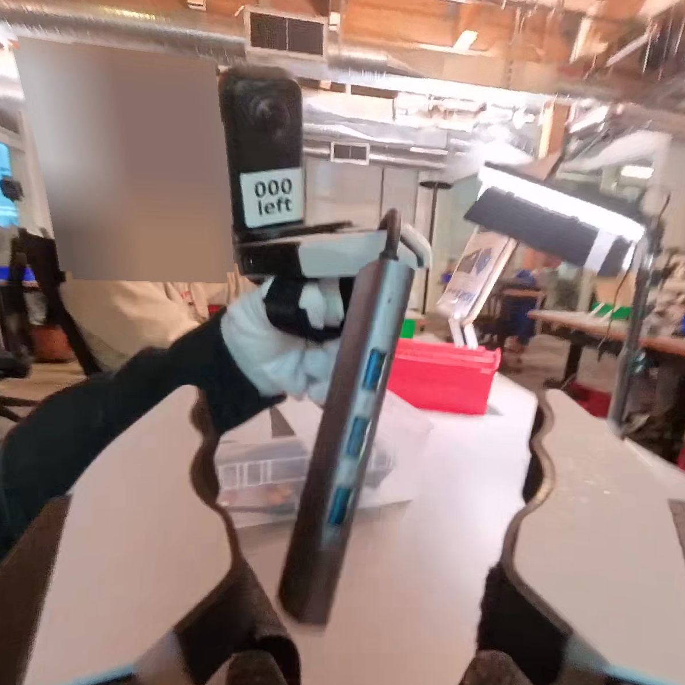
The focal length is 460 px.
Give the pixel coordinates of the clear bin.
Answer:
[250, 472]

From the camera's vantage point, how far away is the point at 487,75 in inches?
186.52

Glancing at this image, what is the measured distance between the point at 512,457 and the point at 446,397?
9.99 inches

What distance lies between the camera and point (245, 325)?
0.907 ft

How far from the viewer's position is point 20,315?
3.55 meters

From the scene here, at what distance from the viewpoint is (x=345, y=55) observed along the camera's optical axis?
4.57 m

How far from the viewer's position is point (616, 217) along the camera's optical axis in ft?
2.42

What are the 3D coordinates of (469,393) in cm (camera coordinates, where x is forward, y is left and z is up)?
(89.8, -25.4, -11.2)

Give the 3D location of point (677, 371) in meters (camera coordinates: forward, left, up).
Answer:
(2.061, -1.560, -0.157)

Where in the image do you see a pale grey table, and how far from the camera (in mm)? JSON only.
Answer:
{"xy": [418, 610], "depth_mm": 349}

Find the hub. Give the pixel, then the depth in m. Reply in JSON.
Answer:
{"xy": [334, 490], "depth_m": 0.140}

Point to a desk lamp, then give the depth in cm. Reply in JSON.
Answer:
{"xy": [550, 220], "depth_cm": 79.3}

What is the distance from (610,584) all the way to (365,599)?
0.35 m

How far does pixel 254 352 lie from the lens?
0.932 ft

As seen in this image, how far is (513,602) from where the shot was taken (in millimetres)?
63

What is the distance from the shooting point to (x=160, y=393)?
1.032ft

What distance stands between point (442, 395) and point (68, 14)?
4.90 metres

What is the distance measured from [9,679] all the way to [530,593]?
0.230 ft
